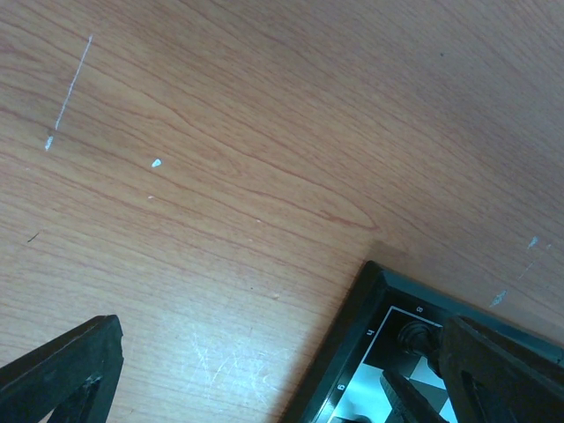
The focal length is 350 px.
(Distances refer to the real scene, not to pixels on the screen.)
Prompt: Find the distance between the point at (232,13) and the point at (279,333).
Response: ~14.8 cm

Prompt: Which is the far one, the point at (505,236) or the point at (232,13)?
Response: The point at (505,236), by depth.

Prompt: is the point at (364,132) closer than 8 cm to the camera
Write 1 for yes and 0 for no.
Response: 0

Prompt: How far off is the point at (536,77) from whoever took this picture?
Response: Estimated at 17.7 cm.

Prompt: Distance of the point at (182,292) from camera < 8 cm? Write 1 for yes and 0 for no.
Response: 0

